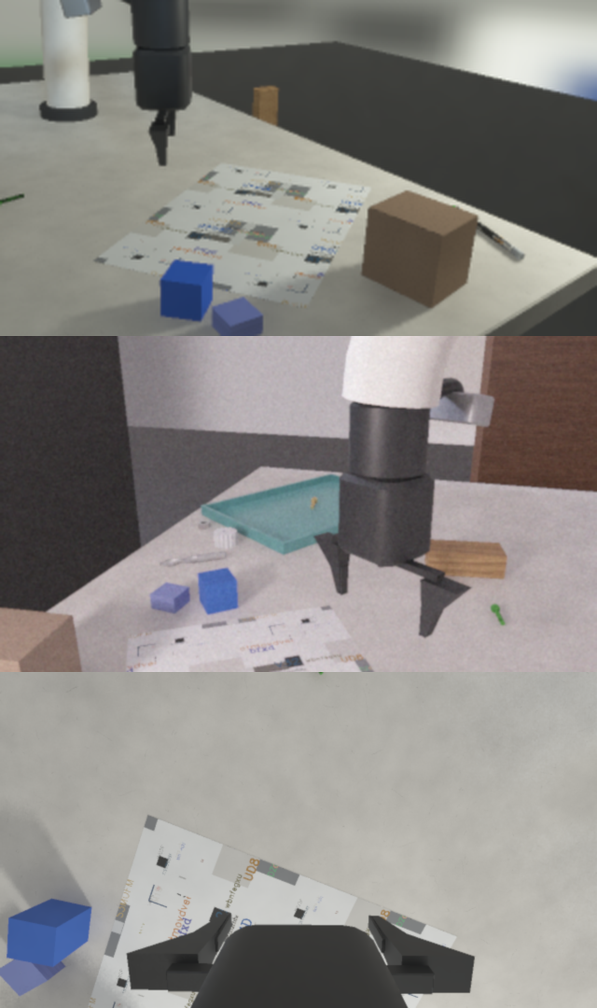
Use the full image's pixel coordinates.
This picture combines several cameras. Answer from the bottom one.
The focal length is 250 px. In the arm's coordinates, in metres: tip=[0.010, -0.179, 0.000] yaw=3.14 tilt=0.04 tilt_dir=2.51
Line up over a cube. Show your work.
Cube: at (47, 931)
Spot straight below the gripper: (296, 880)
Gap right in the picture ~ -0.188 m
Gap up in the picture ~ -0.026 m
Picture right, in the arm's axes = (cos(yaw), sin(yaw)) = (cos(3.14), sin(3.14)) = (-1.000, 0.002)
Picture up, in the arm's axes = (-sin(yaw), cos(yaw)) = (-0.002, -1.000)
Move = gap right * picture right + gap up * picture up = -0.188 * (-1.000, 0.002) + (-0.026) * (-0.002, -1.000) = (0.188, 0.026) m
Target = tip + move = (0.010, -0.179) + (0.188, 0.026) = (0.198, -0.153) m
Distance to move = sqrt(0.188**2 + 0.026**2) = 0.190 m
Lined up to begin with (within 0.02 m)? 0.190 >= 0.02, so no
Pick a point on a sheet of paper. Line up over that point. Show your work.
Sheet of paper: at (207, 887)
Spot straight below the gripper: (296, 880)
Gap right in the picture ~ -0.079 m
Gap up in the picture ~ -0.006 m
Picture right, in the arm's axes = (cos(yaw), sin(yaw)) = (cos(3.14), sin(3.14)) = (-1.000, 0.002)
Picture up, in the arm's axes = (-sin(yaw), cos(yaw)) = (-0.002, -1.000)
Move = gap right * picture right + gap up * picture up = -0.079 * (-1.000, 0.002) + (-0.006) * (-0.002, -1.000) = (0.079, 0.006) m
Target = tip + move = (0.010, -0.179) + (0.079, 0.006) = (0.089, -0.173) m
Distance to move = sqrt(0.079**2 + 0.006**2) = 0.079 m
Lined up to begin with (within 0.02 m)? 0.079 >= 0.02, so no
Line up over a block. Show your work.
Block: at (27, 975)
Spot straight below the gripper: (296, 880)
Gap right in the picture ~ -0.229 m
Gap up in the picture ~ -0.076 m
Picture right, in the arm's axes = (cos(yaw), sin(yaw)) = (cos(3.14), sin(3.14)) = (-1.000, 0.002)
Picture up, in the arm's axes = (-sin(yaw), cos(yaw)) = (-0.002, -1.000)
Move = gap right * picture right + gap up * picture up = -0.229 * (-1.000, 0.002) + (-0.076) * (-0.002, -1.000) = (0.229, 0.076) m
Target = tip + move = (0.010, -0.179) + (0.229, 0.076) = (0.239, -0.103) m
Distance to move = sqrt(0.229**2 + 0.076**2) = 0.241 m
Lined up to begin with (within 0.02 m)? 0.241 >= 0.02, so no
